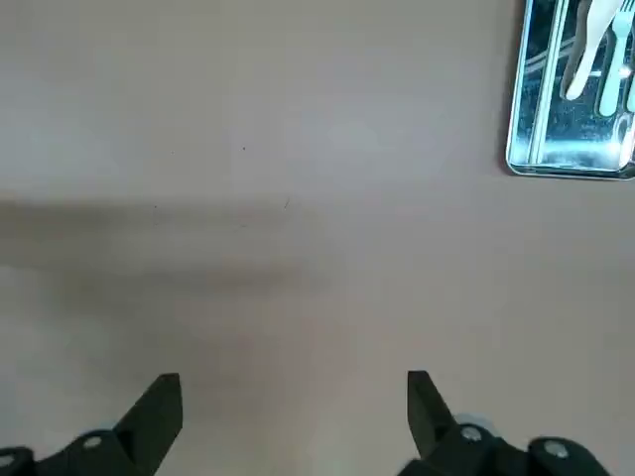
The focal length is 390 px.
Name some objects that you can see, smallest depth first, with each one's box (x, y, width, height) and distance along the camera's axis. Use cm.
- light blue plastic fork: [599, 0, 36, 117]; 53.2 cm
- clear plastic tray: [507, 0, 128, 179]; 54.5 cm

